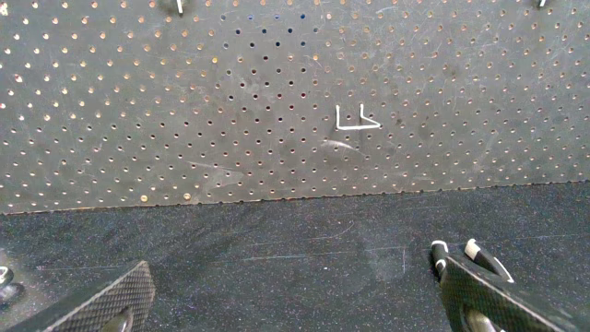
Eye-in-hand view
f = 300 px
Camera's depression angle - 31°
